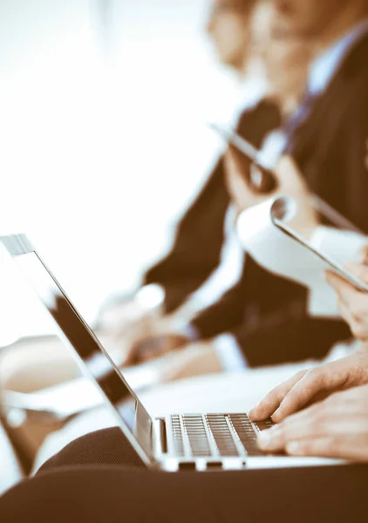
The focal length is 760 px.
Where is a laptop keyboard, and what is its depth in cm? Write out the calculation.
Position in the image: (215, 435)
Edge pixels: (173, 434), (271, 425)
Apparent size = √((271 − 173)² + (434 − 425)²) = 98 px
True size ≈ 8.5 cm
Distance = focal length × true size ÷ apparent size = 760 × 8.5 ÷ 98 = 65.9 cm
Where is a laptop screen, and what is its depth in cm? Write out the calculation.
Position in the image: (91, 352)
Edge pixels: (24, 253), (152, 457)
Apparent size = √((152 − 24)² + (457 − 253)²) = 241 px
True size ≈ 21.1 cm
Distance = focal length × true size ÷ apparent size = 760 × 21.1 ÷ 241 = 66.5 cm
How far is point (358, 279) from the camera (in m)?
0.810
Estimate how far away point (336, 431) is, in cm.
61.4
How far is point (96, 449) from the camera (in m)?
0.745
